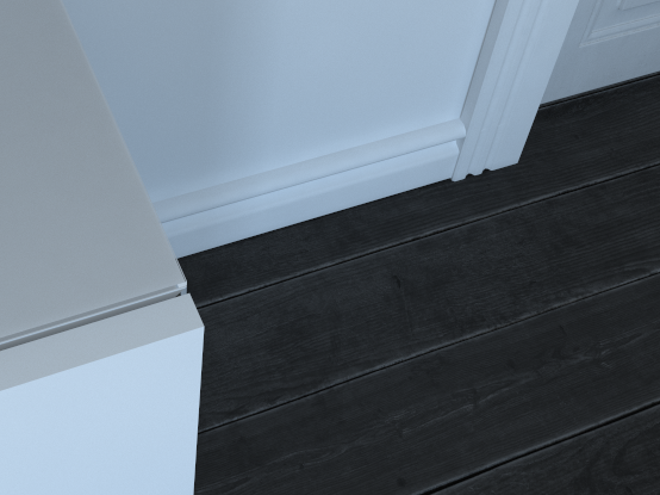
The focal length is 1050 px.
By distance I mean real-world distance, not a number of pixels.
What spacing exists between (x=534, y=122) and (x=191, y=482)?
1.17 metres

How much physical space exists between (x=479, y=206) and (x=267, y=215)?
0.34m

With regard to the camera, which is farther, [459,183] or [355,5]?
[459,183]

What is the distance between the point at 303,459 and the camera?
1.37 metres

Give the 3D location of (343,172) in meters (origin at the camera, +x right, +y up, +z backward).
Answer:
(0.02, 0.11, -1.56)

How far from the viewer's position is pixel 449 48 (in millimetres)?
1455

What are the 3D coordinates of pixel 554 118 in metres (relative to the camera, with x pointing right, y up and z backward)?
(0.37, 0.22, -1.79)

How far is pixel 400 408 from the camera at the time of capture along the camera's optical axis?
1431 millimetres

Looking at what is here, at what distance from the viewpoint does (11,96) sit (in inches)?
393

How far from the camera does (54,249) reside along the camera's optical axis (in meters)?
10.1

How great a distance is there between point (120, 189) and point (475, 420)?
9269mm

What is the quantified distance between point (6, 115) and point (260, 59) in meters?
9.25

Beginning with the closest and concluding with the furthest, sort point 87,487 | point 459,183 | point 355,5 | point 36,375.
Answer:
point 36,375 < point 87,487 < point 355,5 < point 459,183

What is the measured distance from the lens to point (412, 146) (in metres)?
1.56

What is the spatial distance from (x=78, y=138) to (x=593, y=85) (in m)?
8.99

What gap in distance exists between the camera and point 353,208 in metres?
1.62

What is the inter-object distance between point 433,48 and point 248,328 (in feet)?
1.51

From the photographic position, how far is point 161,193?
1.42 metres

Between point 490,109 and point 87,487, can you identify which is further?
point 490,109

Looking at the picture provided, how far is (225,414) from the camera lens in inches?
54.8

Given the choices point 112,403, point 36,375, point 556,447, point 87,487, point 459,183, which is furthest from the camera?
point 459,183

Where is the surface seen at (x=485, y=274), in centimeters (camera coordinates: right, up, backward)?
(22, -4, -158)

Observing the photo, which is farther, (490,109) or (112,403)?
(490,109)
